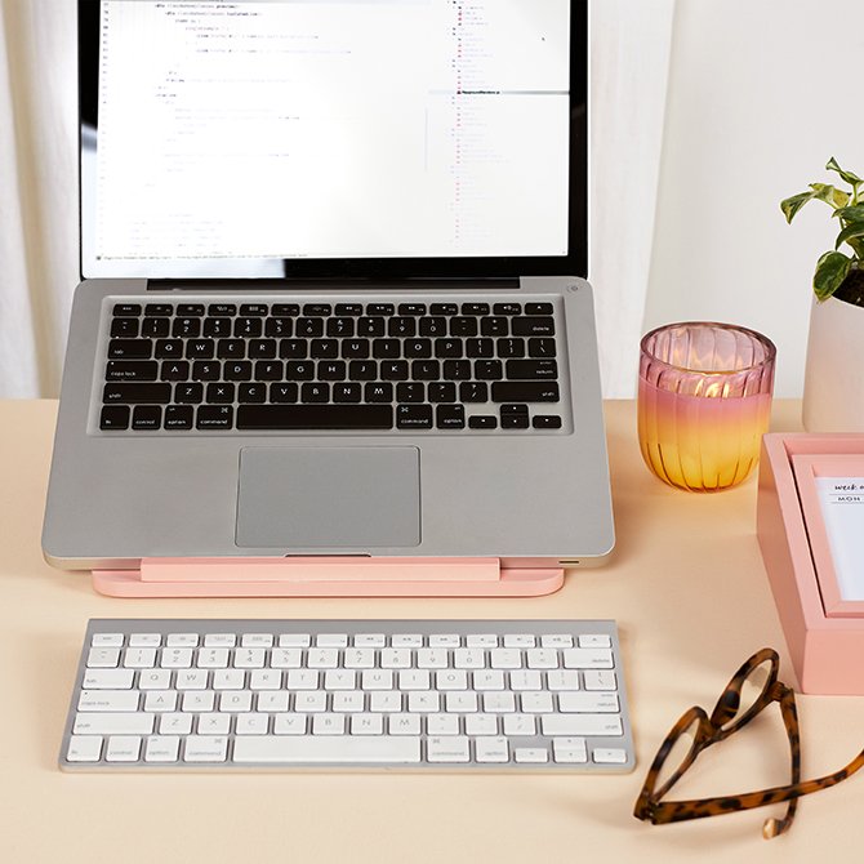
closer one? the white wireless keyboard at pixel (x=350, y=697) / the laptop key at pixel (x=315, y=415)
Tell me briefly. Going with the white wireless keyboard.
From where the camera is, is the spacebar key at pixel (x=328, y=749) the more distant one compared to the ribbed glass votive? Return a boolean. false
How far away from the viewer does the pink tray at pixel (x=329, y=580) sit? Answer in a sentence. That's 109.5 centimeters.
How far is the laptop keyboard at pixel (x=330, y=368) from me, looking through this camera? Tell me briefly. 115.9 centimeters, roughly.
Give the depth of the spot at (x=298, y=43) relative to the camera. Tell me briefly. About 119.4 centimeters.
